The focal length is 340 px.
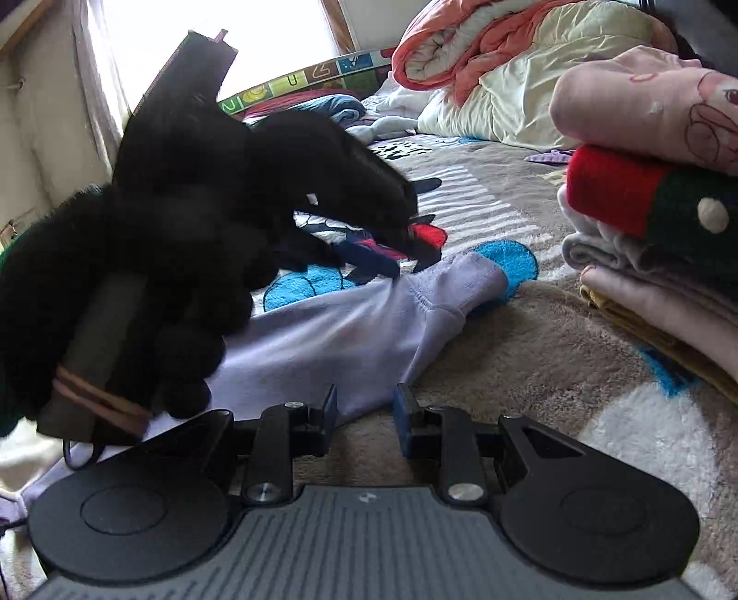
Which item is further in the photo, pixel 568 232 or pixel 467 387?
pixel 568 232

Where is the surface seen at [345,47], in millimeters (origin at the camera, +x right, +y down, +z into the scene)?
(-92, -1297, 1319)

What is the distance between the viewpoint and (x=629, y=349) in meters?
0.129

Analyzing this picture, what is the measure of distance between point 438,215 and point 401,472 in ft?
0.884

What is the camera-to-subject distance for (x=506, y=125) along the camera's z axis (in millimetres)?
491

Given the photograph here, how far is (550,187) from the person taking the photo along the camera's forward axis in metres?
0.326

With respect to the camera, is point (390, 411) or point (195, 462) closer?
point (195, 462)

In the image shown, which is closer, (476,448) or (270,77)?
(476,448)

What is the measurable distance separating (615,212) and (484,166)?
1.174ft

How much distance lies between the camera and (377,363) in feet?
0.506

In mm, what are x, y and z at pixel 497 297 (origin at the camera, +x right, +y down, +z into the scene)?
(74, -9, 181)

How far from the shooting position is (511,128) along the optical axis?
0.482 m

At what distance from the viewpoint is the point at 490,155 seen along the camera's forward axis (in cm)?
47.4

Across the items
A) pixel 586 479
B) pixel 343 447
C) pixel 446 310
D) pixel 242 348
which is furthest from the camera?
pixel 242 348

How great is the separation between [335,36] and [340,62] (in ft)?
0.541

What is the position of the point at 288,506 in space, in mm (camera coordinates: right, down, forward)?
(-14, 35, 54)

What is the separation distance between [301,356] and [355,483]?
0.070 metres

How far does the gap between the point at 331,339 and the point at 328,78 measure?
65.25 inches

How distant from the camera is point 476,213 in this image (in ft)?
1.033

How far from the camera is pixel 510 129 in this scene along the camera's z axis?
485mm

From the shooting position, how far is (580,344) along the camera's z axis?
14.4 cm

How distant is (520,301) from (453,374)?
6.6 centimetres

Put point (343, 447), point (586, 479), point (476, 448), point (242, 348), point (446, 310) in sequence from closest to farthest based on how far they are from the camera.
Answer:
point (586, 479) → point (476, 448) → point (343, 447) → point (446, 310) → point (242, 348)
